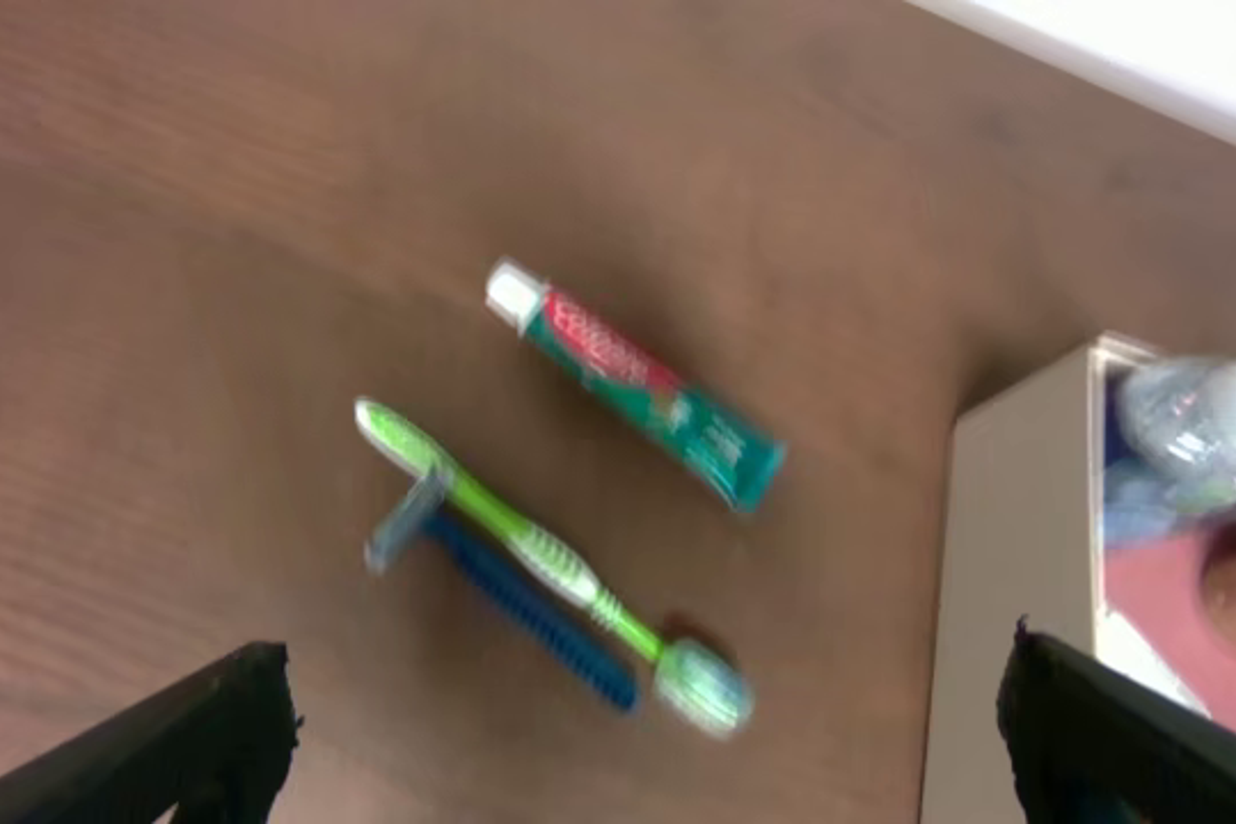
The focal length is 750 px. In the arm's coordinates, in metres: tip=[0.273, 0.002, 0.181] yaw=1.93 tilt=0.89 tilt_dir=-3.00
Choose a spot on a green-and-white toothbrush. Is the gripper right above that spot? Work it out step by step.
Green-and-white toothbrush: pixel (701, 685)
Going straight down, the gripper lands at: (489, 711)
Error right in the image ≈ 0.073 m
Error up in the image ≈ 0.010 m
Image right, in the arm's axes = (cos(yaw), sin(yaw)) = (cos(1.93), sin(1.93)) = (-0.352, 0.936)
Image up, in the arm's axes = (-sin(yaw), cos(yaw)) = (-0.936, -0.352)
Move = error right × image right + error up × image up = 0.073 × (-0.352, 0.936) + 0.010 × (-0.936, -0.352) = (-0.035, 0.065) m
Target = tip + move = (0.273, 0.002) + (-0.035, 0.065) = (0.238, 0.067) m
Length of the move = √((-0.035)² + 0.065²) = 0.074 m
Lined up (within 0.02 m)? 0.074 ≥ 0.02, so no
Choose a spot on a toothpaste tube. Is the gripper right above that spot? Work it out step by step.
Toothpaste tube: pixel (726, 449)
Going straight down, the gripper lands at: (489, 711)
Error right in the image ≈ 0.089 m
Error up in the image ≈ 0.104 m
Image right, in the arm's axes = (cos(yaw), sin(yaw)) = (cos(1.93), sin(1.93)) = (-0.352, 0.936)
Image up, in the arm's axes = (-sin(yaw), cos(yaw)) = (-0.936, -0.352)
Move = error right × image right + error up × image up = 0.089 × (-0.352, 0.936) + 0.104 × (-0.936, -0.352) = (-0.129, 0.047) m
Target = tip + move = (0.273, 0.002) + (-0.129, 0.047) = (0.144, 0.049) m
Length of the move = √((-0.129)² + 0.047²) = 0.137 m
Lined up (within 0.02 m)? 0.137 ≥ 0.02, so no
